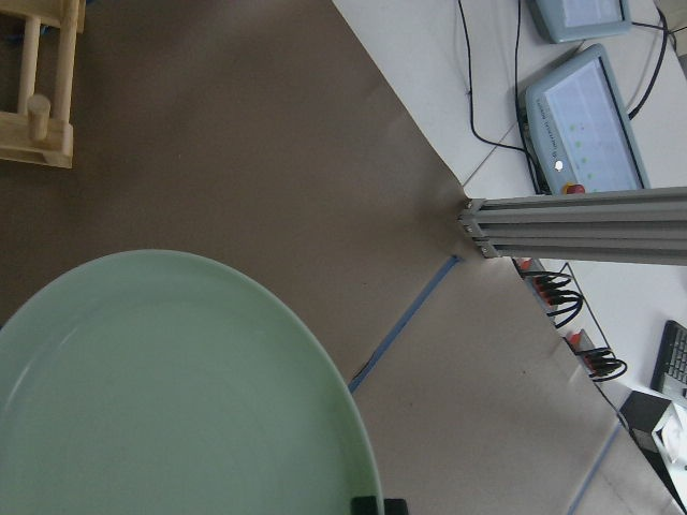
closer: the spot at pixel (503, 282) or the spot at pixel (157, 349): the spot at pixel (157, 349)
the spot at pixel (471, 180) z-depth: 28.1 in
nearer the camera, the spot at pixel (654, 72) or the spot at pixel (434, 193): the spot at pixel (434, 193)
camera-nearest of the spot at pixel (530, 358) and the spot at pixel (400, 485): the spot at pixel (400, 485)
